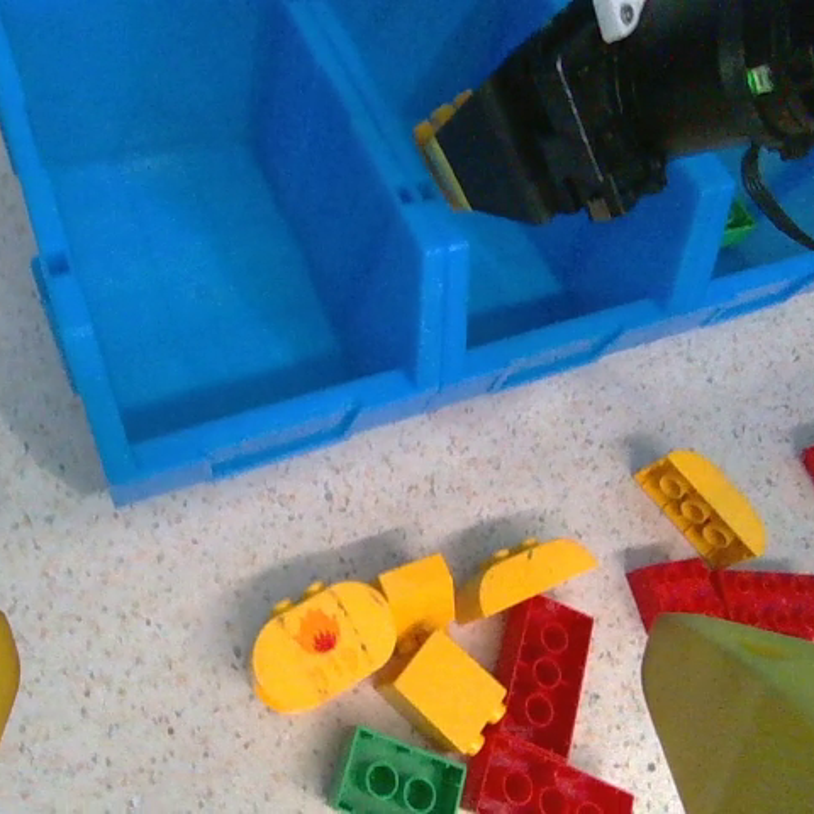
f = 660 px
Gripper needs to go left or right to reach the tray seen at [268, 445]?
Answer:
The tray seen at [268, 445]? left.
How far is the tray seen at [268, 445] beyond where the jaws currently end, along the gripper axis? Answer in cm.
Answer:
About 18.1 cm, forward only.
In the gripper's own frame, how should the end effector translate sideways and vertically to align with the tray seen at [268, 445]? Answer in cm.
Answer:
Move the gripper 2.6 cm to the left and 7.3 cm down.
